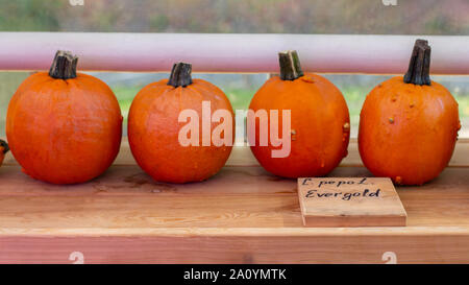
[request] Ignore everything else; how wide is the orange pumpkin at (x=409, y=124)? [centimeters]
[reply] 12.4 centimeters.
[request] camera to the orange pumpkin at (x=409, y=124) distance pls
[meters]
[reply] 0.988 meters.
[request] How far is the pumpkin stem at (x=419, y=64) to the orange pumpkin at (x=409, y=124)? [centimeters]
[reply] 8.0 centimeters.
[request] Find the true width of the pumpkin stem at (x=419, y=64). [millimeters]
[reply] 25 millimeters.
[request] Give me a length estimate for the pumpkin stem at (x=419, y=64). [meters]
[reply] 0.056 meters.
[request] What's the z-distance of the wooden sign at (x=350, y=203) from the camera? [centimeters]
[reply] 94.0 centimeters.
